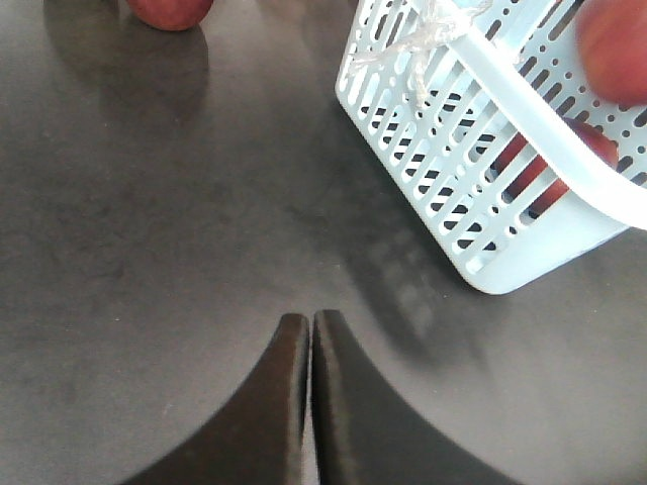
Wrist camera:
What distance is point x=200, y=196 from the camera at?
~345 mm.

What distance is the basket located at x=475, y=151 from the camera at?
~318 mm.

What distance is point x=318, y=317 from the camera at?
~117 mm.

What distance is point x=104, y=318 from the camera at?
~284 mm.

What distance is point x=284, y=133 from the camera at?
~398 mm.

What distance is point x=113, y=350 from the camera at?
~276 mm.

